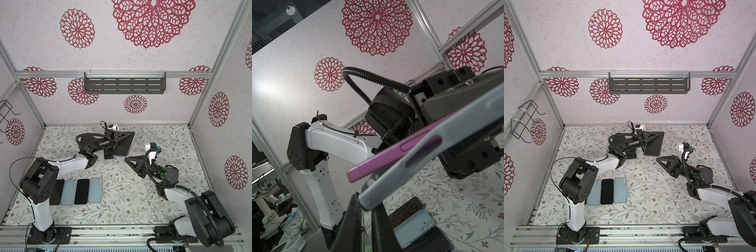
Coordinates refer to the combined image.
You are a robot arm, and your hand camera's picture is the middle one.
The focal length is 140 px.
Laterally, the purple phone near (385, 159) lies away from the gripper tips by 1 centimeter to the right.
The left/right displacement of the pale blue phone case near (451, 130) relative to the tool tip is 4 centimeters to the right.
